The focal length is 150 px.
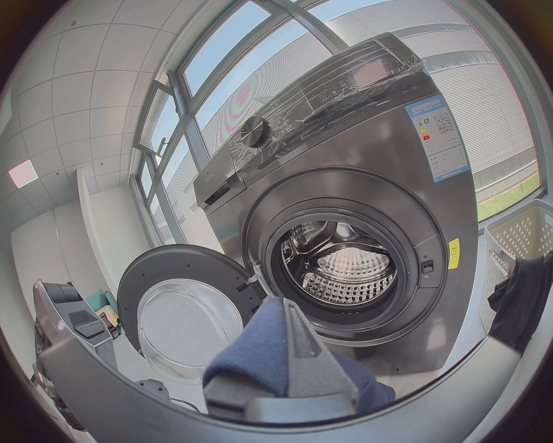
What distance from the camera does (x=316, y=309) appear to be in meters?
0.390

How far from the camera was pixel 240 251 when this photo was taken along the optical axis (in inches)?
16.06

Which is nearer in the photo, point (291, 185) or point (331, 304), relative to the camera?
point (291, 185)

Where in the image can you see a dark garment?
(521, 300)

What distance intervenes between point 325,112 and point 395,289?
368 millimetres

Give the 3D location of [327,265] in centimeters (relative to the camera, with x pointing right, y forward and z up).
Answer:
(21.6, 60.8, -19.1)

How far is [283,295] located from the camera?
38.9 cm

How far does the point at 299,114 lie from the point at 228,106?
1.423 m

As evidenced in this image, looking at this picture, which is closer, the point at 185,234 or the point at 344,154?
the point at 344,154

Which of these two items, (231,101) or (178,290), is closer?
(178,290)

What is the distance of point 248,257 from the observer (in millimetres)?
409

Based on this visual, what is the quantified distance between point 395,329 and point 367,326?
0.067 metres

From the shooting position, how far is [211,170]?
0.354 meters

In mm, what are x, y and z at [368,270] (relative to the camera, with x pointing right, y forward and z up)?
(360, 517, -192)

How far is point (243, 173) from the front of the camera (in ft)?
0.973

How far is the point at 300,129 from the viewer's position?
8.19 inches

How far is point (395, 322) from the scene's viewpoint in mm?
233

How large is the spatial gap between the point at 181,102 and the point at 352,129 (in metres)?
2.113
